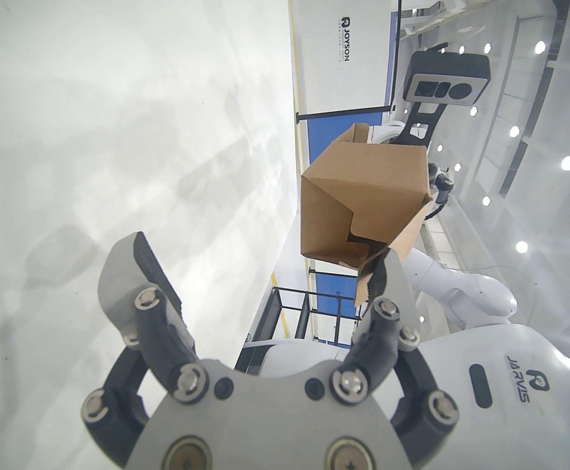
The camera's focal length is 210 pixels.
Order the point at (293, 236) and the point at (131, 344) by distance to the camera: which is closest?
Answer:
the point at (131, 344)
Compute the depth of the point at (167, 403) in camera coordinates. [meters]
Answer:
0.052 metres
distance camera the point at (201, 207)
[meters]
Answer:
0.243 metres
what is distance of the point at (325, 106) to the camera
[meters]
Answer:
2.642 metres
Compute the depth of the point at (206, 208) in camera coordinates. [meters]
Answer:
0.253 metres
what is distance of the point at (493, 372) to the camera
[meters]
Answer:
0.305 metres
